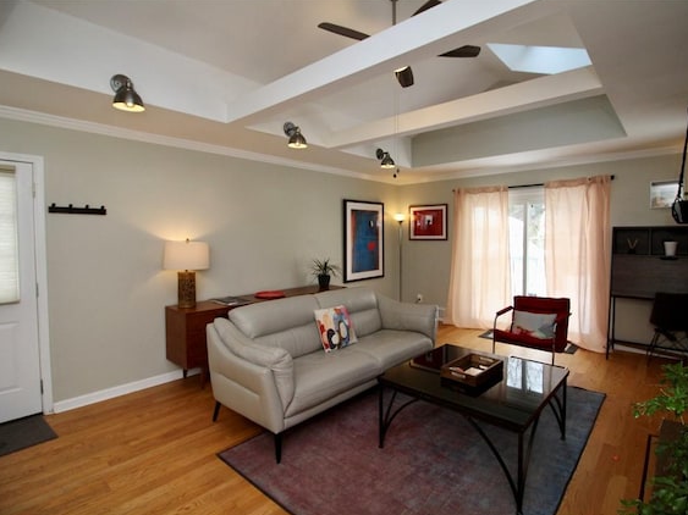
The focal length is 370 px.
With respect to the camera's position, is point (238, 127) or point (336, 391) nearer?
point (336, 391)

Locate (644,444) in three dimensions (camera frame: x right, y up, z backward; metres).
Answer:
(2.04, -1.27, -2.41)

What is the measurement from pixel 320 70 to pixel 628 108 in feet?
7.79

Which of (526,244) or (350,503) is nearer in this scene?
(350,503)

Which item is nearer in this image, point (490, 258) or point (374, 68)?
point (374, 68)

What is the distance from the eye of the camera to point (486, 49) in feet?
11.4

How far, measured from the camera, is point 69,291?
3.17 metres

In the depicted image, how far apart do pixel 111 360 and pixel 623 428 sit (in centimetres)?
421

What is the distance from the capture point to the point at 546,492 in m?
2.02

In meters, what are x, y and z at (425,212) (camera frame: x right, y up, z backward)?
(1.36, 0.74, -6.06)

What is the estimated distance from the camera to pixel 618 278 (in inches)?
162

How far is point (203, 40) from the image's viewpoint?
280cm

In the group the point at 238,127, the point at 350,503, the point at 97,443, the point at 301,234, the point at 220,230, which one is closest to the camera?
the point at 350,503

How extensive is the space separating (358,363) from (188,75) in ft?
8.66

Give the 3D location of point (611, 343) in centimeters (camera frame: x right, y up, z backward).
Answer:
(326, -105, -435)

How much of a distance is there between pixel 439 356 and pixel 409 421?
1.77 ft

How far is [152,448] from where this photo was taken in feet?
8.56

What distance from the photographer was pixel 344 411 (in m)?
3.02

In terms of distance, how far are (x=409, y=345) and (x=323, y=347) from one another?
0.80 meters

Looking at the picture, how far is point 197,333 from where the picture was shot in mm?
3430

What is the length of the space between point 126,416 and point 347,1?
3.56 metres

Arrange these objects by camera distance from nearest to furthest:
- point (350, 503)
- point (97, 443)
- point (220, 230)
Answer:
point (350, 503) < point (97, 443) < point (220, 230)

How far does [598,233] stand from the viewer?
170 inches
